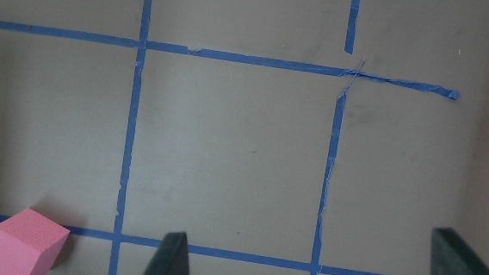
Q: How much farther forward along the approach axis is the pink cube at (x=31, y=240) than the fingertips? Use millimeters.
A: 264
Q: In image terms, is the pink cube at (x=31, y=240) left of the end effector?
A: Yes.
